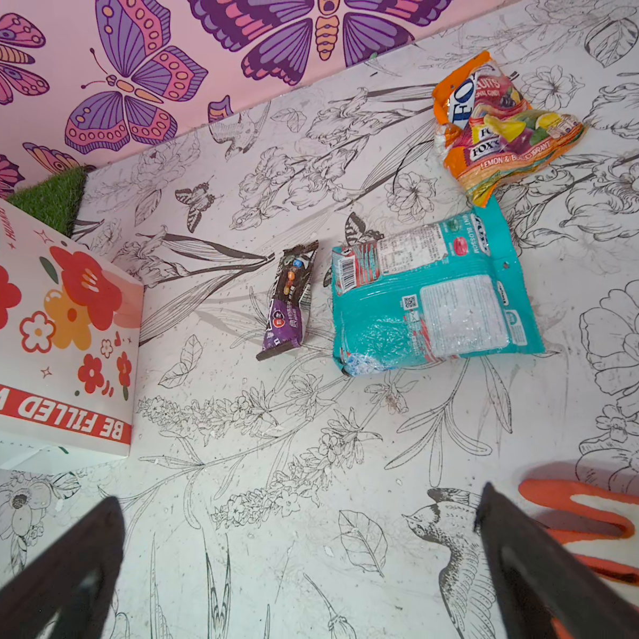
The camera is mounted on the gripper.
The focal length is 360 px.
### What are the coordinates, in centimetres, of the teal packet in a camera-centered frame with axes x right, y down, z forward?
11.1, -1.2, 30.8

